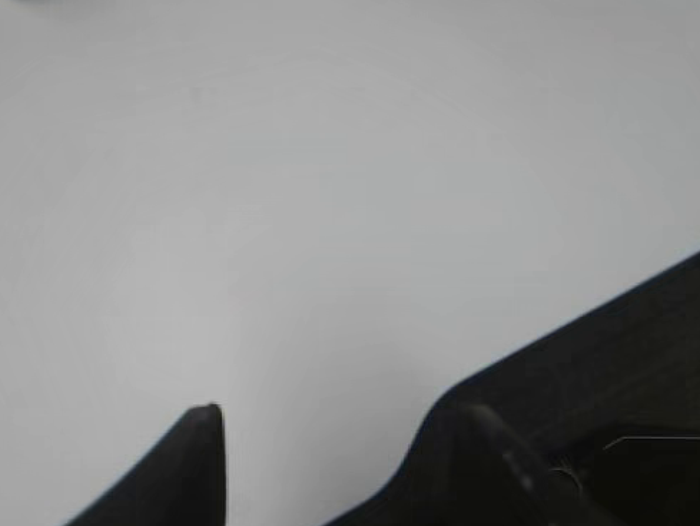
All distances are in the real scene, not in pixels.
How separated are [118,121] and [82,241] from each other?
0.223 ft

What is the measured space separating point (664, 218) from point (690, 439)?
60.4 centimetres

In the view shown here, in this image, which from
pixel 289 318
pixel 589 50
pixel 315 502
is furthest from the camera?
pixel 589 50

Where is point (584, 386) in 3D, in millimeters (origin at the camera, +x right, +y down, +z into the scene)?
(366, 193, 1122)

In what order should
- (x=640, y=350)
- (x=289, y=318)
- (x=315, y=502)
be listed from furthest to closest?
(x=640, y=350)
(x=289, y=318)
(x=315, y=502)

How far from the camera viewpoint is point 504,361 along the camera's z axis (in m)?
0.33

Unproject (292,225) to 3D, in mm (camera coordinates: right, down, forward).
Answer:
(-28, -18, 343)

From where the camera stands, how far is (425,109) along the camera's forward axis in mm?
368

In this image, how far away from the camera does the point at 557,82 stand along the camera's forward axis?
37.5 cm

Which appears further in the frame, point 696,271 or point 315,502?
point 696,271

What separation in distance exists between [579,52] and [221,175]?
0.20 metres

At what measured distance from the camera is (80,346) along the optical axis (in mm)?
319

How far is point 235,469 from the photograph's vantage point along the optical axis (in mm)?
303

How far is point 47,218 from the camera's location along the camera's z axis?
34.0 centimetres

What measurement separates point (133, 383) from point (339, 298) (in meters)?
0.10

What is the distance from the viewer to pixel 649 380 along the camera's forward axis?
113.0cm

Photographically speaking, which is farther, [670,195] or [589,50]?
[589,50]

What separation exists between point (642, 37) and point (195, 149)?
0.24 m

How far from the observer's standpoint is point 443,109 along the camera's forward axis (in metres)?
0.37

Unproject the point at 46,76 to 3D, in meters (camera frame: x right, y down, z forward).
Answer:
(-0.160, -0.098, 0.369)

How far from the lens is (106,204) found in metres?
0.34

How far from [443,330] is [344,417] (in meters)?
0.06

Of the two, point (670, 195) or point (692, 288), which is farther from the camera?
point (692, 288)
